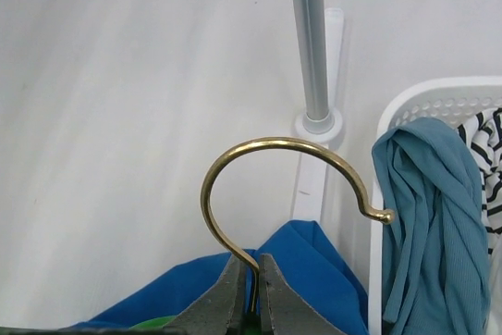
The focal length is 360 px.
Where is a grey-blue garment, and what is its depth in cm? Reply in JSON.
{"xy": [434, 246], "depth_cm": 29.8}
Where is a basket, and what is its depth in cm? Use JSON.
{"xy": [451, 99], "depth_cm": 35.6}
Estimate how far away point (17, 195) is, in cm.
46.1
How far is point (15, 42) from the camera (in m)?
0.572
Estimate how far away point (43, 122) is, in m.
0.502
